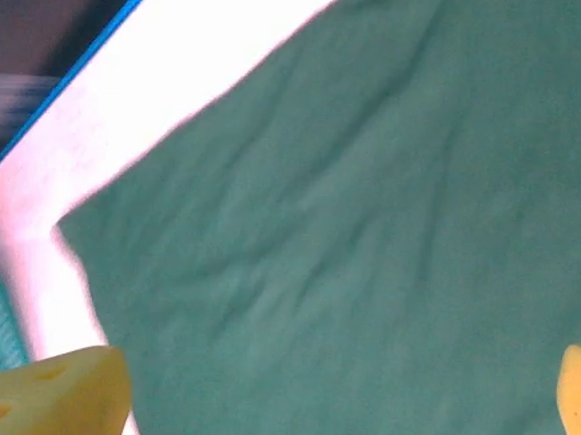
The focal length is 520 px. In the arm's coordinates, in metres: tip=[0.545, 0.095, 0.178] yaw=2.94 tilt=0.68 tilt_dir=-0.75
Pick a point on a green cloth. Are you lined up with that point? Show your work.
Green cloth: at (490, 168)
Spot straight below the gripper: (561, 212)
Offset right in the picture ≈ -0.032 m
Offset up in the picture ≈ 0.018 m
Picture right, in the arm's axes = (cos(yaw), sin(yaw)) = (cos(2.94), sin(2.94)) = (-0.980, 0.200)
Picture up, in the arm's axes = (-sin(yaw), cos(yaw)) = (-0.200, -0.980)
Move = offset right × picture right + offset up × picture up = -0.032 × (-0.980, 0.200) + 0.018 × (-0.200, -0.980) = (0.028, -0.024) m
Target = tip + move = (0.545, 0.095) + (0.028, -0.024) = (0.573, 0.071) m
Length of the move = √(0.028² + (-0.024)²) = 0.037 m
Lined up (within 0.02 m)? 0.037 ≥ 0.02, so no
